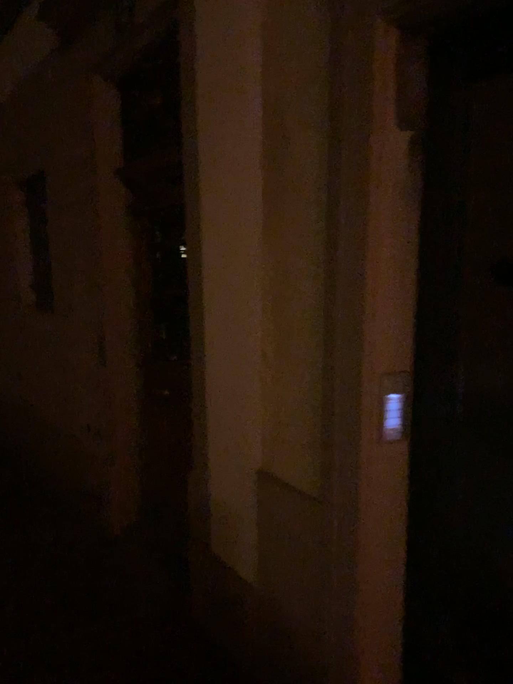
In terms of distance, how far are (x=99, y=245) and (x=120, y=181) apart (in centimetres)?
38

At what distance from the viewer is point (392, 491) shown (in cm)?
166

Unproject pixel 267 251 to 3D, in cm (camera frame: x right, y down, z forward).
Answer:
(4, -27, 188)

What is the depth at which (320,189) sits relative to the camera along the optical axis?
1.65 metres

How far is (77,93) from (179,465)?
2.15 m

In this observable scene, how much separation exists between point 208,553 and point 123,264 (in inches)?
62.9

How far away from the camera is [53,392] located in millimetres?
4172

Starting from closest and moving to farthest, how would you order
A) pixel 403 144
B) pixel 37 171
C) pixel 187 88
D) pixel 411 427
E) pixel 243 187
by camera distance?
pixel 403 144 < pixel 411 427 < pixel 243 187 < pixel 187 88 < pixel 37 171

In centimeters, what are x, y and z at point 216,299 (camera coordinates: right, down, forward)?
(-15, -13, 215)

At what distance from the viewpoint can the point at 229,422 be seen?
85.0 inches

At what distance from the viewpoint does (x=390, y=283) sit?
1550 mm

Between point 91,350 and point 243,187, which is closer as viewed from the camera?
point 243,187

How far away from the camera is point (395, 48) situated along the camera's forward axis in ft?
4.78

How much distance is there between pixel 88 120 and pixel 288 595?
2.60 meters

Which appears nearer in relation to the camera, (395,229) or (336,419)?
(395,229)

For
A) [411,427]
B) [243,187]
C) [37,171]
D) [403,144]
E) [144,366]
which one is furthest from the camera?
[37,171]

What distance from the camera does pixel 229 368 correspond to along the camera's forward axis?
212cm

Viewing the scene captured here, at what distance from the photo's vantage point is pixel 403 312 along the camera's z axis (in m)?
1.60

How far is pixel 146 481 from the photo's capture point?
11.0ft

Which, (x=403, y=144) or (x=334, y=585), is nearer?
(x=403, y=144)

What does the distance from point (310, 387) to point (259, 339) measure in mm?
290

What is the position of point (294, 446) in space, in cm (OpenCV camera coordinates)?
(12, 36, 185)

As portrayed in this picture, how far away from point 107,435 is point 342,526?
2038 mm
